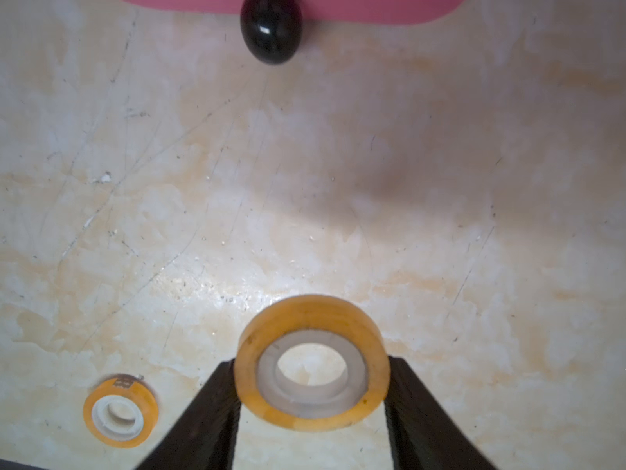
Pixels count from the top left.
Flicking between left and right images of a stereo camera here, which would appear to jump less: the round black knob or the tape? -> The round black knob.
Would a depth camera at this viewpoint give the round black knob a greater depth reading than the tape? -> Yes.
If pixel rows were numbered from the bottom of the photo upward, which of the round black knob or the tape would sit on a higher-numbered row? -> The round black knob.
